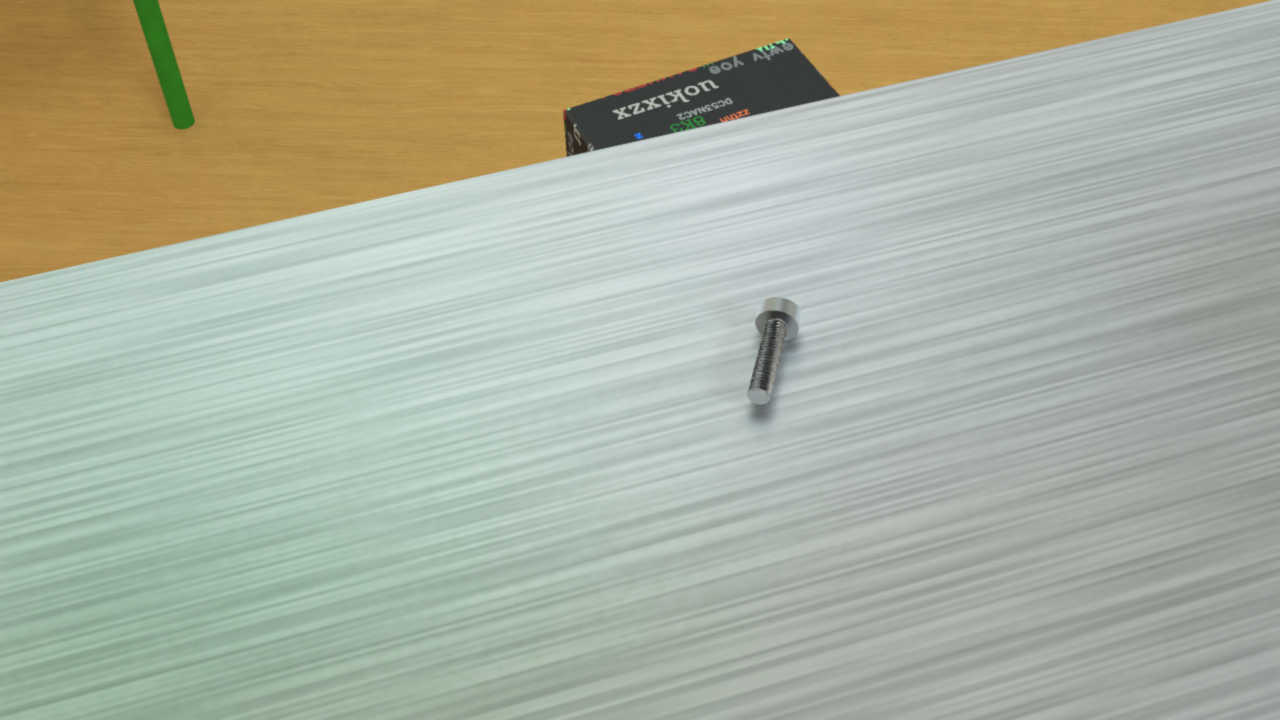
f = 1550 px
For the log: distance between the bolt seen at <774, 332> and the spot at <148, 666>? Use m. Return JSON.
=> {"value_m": 0.113}
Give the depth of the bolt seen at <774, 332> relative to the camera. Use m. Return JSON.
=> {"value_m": 0.263}
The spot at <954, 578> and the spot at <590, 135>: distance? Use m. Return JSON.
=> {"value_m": 0.187}
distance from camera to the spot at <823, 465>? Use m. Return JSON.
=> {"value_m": 0.251}
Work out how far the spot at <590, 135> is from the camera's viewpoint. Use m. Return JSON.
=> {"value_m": 0.389}
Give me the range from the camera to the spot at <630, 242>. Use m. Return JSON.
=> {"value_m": 0.286}
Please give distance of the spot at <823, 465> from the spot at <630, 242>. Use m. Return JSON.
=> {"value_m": 0.061}
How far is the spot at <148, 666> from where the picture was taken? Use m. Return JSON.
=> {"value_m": 0.229}
